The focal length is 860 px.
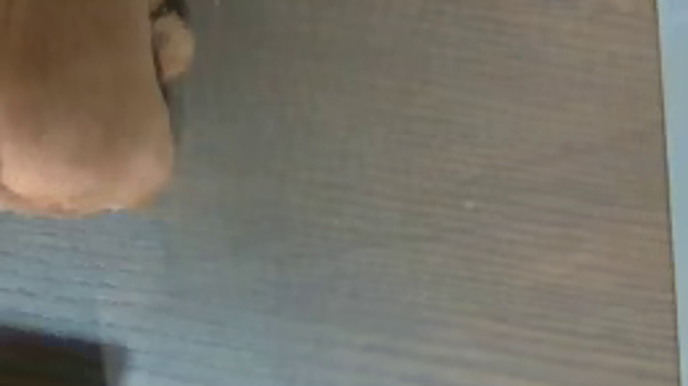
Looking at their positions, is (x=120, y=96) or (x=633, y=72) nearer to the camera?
(x=120, y=96)

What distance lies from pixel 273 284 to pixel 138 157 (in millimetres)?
87

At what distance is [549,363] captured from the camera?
0.341 meters

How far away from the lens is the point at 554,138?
339 mm

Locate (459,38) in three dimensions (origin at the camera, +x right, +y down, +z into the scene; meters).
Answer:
(0.043, -0.059, 0.330)

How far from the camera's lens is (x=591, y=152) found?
343 mm

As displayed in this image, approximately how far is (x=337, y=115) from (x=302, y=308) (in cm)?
7.2

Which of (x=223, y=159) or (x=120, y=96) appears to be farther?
(x=223, y=159)

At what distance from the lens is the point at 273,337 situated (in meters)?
0.318

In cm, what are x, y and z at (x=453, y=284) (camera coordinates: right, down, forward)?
(4.0, 3.3, 33.2)

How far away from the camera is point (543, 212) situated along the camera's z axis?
0.339m

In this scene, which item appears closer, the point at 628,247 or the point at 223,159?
the point at 223,159

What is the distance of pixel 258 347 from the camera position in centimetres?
31.7

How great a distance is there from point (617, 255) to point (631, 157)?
1.51 inches

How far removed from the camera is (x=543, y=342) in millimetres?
340

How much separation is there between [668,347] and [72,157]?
0.794 feet

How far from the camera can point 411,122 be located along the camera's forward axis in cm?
32.7

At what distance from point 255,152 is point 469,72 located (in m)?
0.088

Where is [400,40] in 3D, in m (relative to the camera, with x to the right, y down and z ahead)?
(0.021, -0.058, 0.325)

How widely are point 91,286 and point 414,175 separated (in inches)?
4.91

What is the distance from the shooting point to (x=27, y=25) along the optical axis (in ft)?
0.709

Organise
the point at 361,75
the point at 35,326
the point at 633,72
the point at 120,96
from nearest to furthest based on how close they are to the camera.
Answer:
1. the point at 120,96
2. the point at 35,326
3. the point at 361,75
4. the point at 633,72

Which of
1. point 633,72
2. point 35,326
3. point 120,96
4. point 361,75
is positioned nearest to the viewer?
point 120,96
